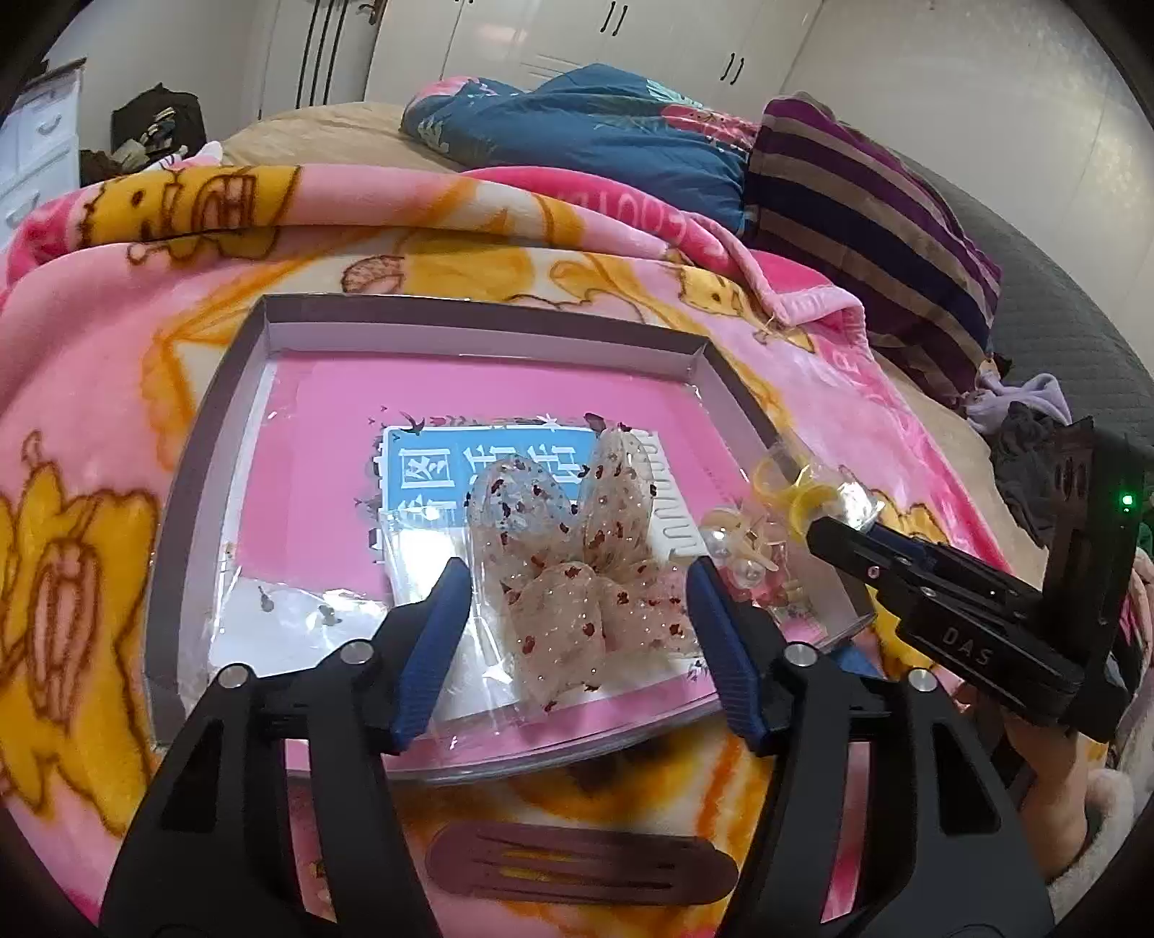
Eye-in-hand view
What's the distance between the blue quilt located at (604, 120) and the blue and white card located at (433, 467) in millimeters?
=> About 575 millimeters
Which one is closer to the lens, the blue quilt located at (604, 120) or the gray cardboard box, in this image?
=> The gray cardboard box
